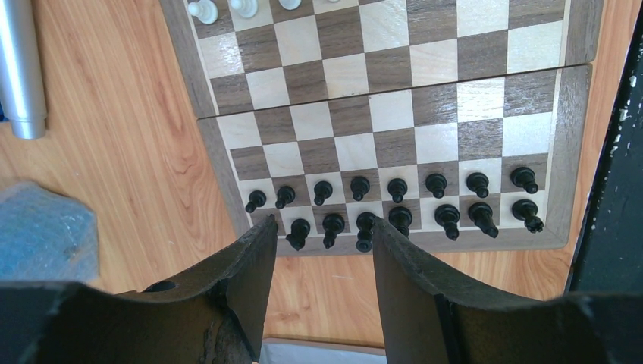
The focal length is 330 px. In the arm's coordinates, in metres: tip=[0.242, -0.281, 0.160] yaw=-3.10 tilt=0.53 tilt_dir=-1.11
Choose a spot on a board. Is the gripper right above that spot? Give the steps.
Board: pixel (487, 125)
Spot straight below the gripper: (360, 147)
Gap right in the picture: about 0.091 m
Gap up in the picture: about 0.024 m
Picture right, in the arm's axes = (cos(yaw), sin(yaw)) = (cos(-3.10), sin(-3.10)) = (-0.999, -0.042)
Picture up, in the arm's axes = (-sin(yaw), cos(yaw)) = (0.042, -0.999)
Move = gap right * picture right + gap up * picture up = 0.091 * (-0.999, -0.042) + 0.024 * (0.042, -0.999) = (-0.090, -0.028) m
Target = tip + move = (0.242, -0.281) + (-0.090, -0.028) = (0.152, -0.309) m
Distance to move = sqrt((-0.090)^2 + (-0.028)^2) = 0.094 m
Lined up (within 0.02 m)? 0.094 >= 0.02, so no
